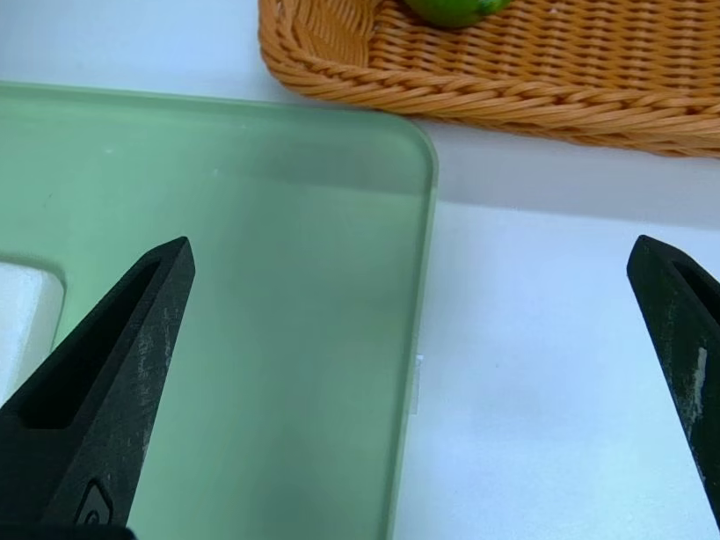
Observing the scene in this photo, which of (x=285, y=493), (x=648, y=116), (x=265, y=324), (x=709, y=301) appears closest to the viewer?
(x=709, y=301)

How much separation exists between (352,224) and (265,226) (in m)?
0.049

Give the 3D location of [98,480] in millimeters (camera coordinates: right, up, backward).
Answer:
(-34, -28, -74)

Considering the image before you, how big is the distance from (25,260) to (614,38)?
0.355 metres

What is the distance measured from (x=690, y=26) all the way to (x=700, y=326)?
0.954ft

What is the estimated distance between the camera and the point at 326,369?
29.5cm

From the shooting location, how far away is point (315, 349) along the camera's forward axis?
0.298 m

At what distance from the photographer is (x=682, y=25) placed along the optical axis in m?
0.312

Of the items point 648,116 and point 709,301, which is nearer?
point 709,301

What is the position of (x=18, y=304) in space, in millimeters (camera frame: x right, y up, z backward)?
(-176, -18, -291)

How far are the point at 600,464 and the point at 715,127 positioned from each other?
0.160m

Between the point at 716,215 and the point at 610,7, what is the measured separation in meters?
0.129

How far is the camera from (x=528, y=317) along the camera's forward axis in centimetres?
29.3

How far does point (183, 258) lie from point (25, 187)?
11.19 inches

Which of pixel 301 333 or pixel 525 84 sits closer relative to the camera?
pixel 525 84

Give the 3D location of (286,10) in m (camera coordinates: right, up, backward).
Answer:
(-0.033, 0.114, -0.252)

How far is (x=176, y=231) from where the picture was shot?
322mm

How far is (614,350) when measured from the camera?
28.5 centimetres

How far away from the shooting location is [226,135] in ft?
1.098

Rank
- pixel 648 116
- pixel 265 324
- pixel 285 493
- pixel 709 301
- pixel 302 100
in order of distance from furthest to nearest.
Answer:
pixel 302 100 → pixel 265 324 → pixel 285 493 → pixel 648 116 → pixel 709 301

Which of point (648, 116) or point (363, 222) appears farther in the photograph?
point (363, 222)

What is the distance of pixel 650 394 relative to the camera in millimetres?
278

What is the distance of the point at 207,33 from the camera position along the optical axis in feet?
1.172
